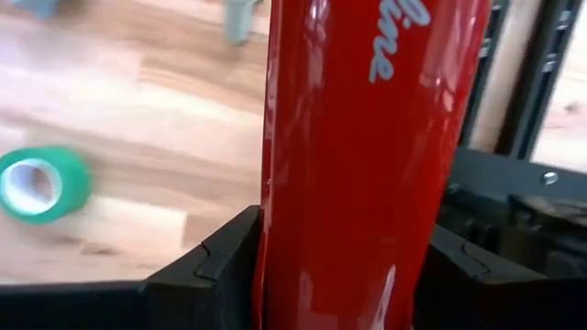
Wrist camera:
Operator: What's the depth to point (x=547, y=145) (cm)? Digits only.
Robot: 25
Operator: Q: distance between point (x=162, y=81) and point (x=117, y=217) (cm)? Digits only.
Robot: 13
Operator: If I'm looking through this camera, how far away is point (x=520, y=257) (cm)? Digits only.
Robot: 13
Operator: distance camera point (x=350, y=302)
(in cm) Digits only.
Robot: 7
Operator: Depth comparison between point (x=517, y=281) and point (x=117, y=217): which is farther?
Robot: point (x=117, y=217)
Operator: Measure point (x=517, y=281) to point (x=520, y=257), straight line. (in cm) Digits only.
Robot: 10
